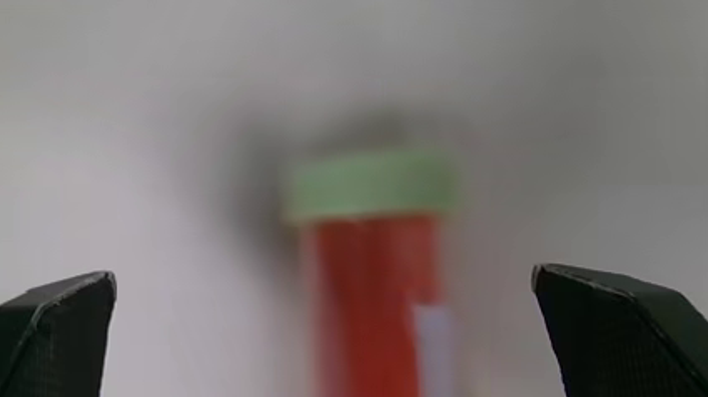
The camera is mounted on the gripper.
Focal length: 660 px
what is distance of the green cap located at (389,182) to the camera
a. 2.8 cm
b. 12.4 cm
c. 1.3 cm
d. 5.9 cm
b
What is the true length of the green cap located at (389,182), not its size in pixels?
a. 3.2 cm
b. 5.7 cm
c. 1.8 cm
a
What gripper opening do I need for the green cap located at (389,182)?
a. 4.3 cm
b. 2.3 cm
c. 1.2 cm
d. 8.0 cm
c
